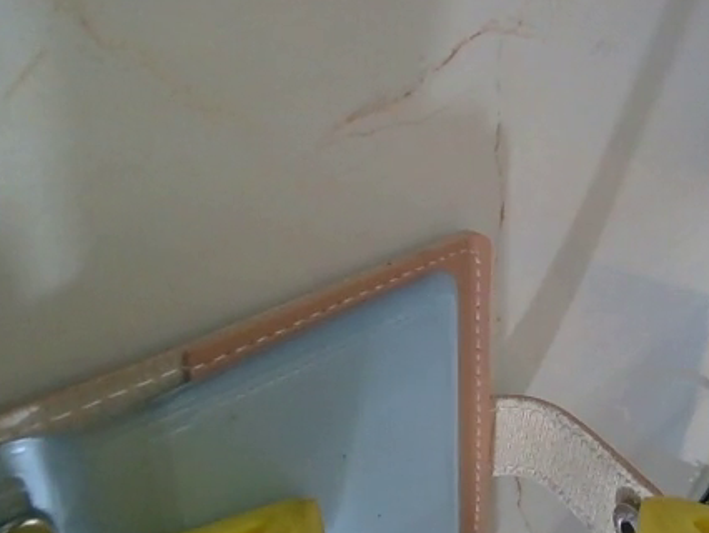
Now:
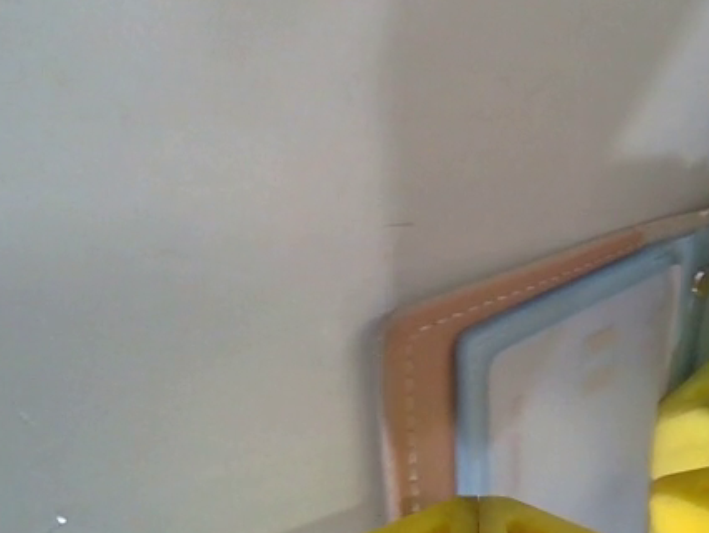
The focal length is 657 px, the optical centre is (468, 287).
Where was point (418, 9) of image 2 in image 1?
out of view
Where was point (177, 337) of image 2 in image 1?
out of view
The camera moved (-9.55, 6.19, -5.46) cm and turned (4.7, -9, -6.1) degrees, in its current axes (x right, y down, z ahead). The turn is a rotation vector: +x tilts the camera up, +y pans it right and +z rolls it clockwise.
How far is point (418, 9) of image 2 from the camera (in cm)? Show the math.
Same point in image 1: out of view, so can't triangulate
Depth ≈ 8.0 cm
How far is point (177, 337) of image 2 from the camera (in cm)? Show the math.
Same point in image 1: out of view, so can't triangulate
Depth ≈ 7.3 cm
